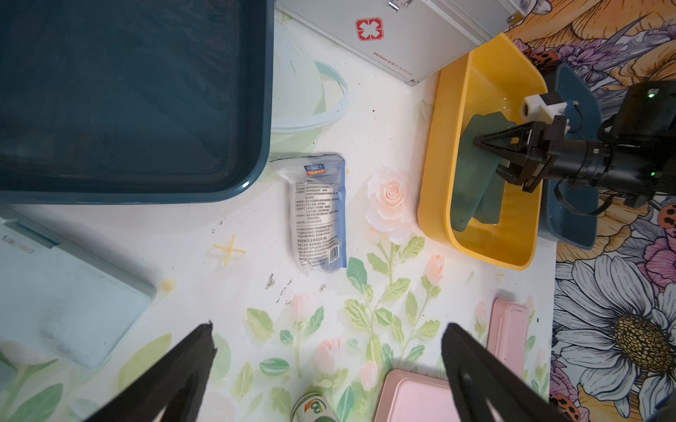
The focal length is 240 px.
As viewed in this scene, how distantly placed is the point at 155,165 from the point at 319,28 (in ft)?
0.823

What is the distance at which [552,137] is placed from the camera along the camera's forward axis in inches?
12.94

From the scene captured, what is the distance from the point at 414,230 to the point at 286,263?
0.217 meters

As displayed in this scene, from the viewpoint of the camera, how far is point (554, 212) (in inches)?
23.94

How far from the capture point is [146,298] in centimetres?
21.1

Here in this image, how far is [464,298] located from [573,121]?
1.829 feet

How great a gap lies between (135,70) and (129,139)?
62 mm

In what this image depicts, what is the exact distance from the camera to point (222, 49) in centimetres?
25.9

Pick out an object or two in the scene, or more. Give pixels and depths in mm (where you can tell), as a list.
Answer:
- bottle (313,410)
- red cross (369,29): 299 mm
- pale blue pencil case (66,303): 189 mm
- clear packet (322,211)
- silver case (420,36): 295 mm
- barcode (333,253): 293 mm

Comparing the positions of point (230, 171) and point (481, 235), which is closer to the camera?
point (230, 171)

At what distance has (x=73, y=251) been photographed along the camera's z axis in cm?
19.6

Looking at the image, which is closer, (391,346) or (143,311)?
(143,311)

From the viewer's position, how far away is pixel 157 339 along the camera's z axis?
0.763 feet

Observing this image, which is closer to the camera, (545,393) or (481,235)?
(481,235)

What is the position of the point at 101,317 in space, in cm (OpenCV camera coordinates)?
(-19.1, 8.9, 19.8)

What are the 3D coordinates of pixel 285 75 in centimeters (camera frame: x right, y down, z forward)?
(-5.7, -15.2, 29.8)

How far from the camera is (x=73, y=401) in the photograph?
8.13 inches

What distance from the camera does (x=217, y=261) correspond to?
0.257 meters
